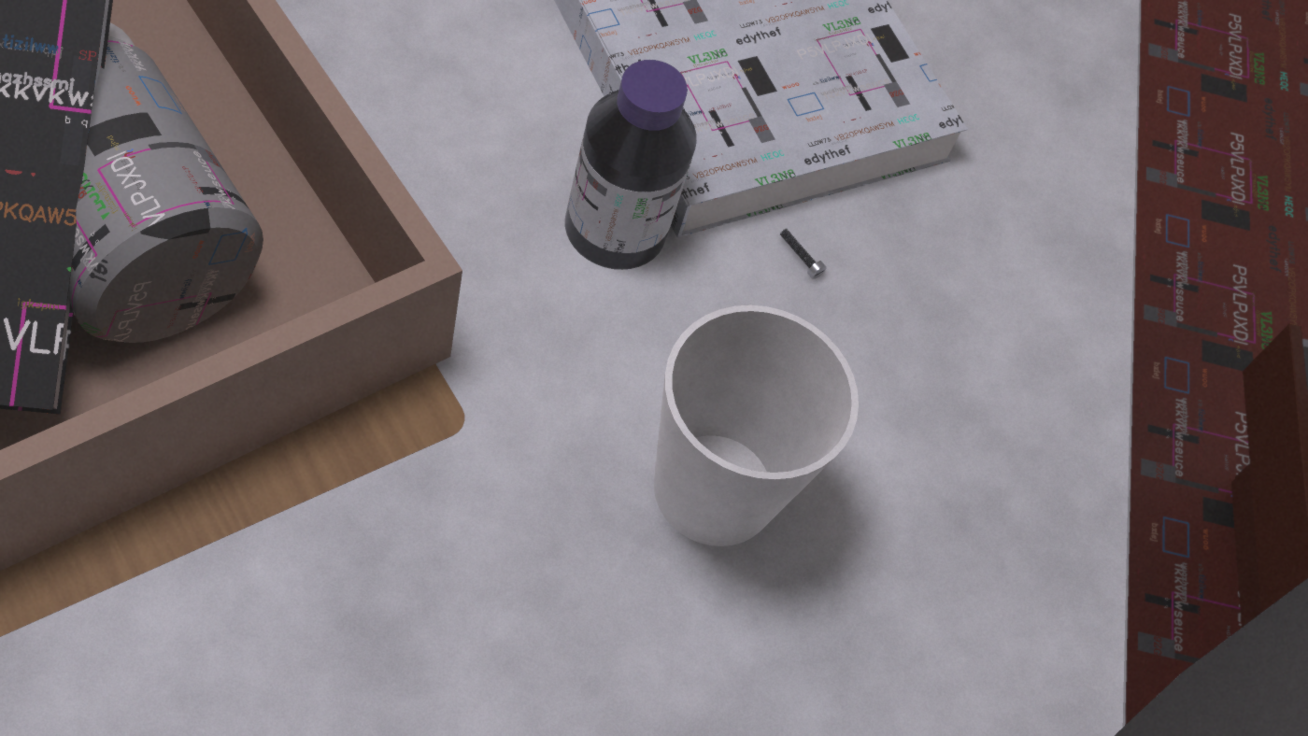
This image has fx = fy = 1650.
Input: Quick one: depth of the jar at x=153, y=211? (Unit: inches) Reply in plain English.
Output: 26.9 inches, roughly.
Input: What's the depth to the point at x=418, y=346? (Unit: inches) Reply in plain English.
Output: Roughly 29.5 inches from the viewpoint.
Input: Looking at this photo, what's the depth of the cup at x=748, y=418? (Unit: inches) Reply in plain English.
Output: Around 30.1 inches.
Input: Compute the depth of the bottle at x=632, y=168 in camera coordinates. (Unit: inches) Reply in plain English.
Output: About 29.6 inches from the camera.
Input: I need the actual distance from the cup at x=748, y=418 to the bolt at x=803, y=255, not the on-screen one. (Unit: inches) Reply in plain English.
Output: About 4.5 inches.
